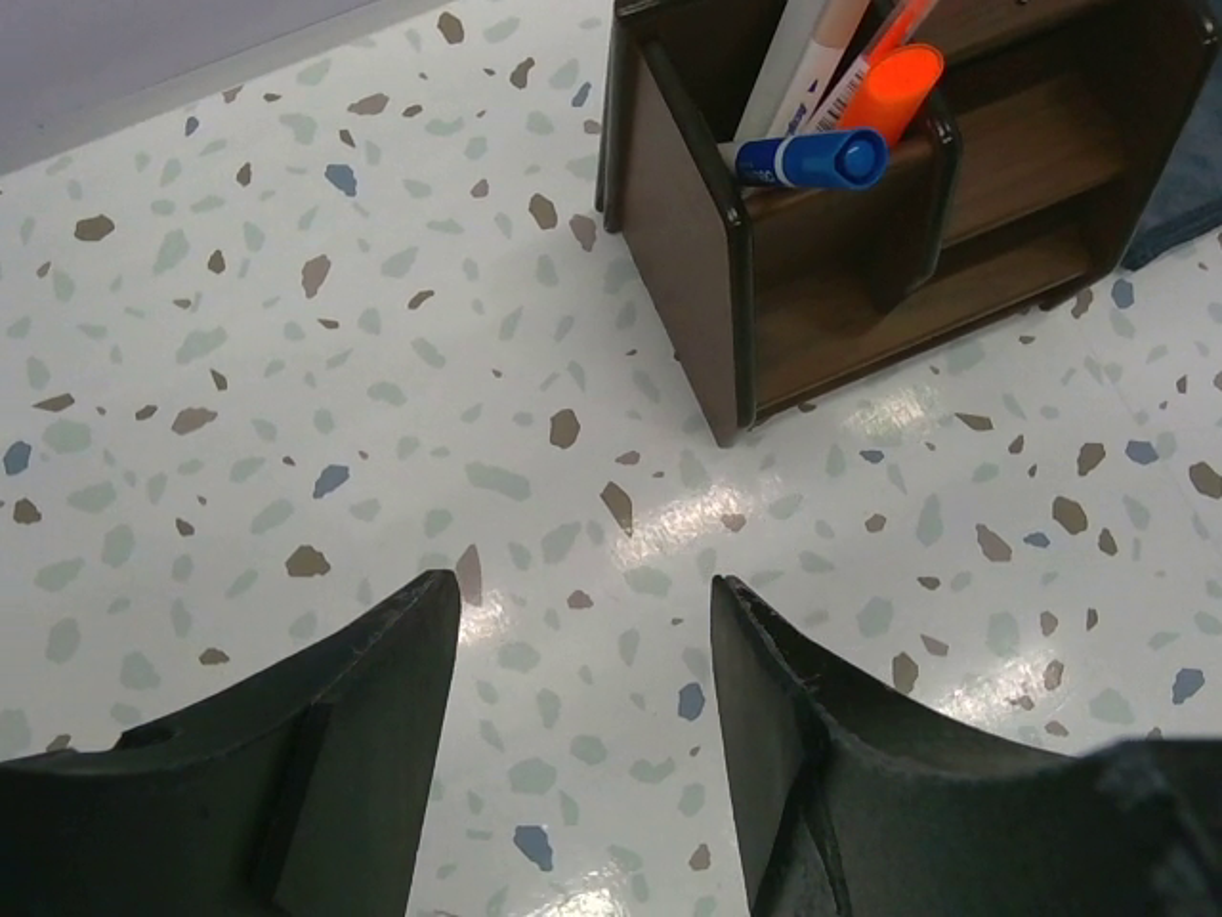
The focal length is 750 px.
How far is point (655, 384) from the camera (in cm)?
35.5
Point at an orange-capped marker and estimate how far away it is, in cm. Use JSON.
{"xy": [898, 85], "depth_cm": 21.8}
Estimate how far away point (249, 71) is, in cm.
38.8
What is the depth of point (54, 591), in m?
0.329
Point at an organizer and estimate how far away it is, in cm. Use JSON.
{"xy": [1007, 201], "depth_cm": 28.3}
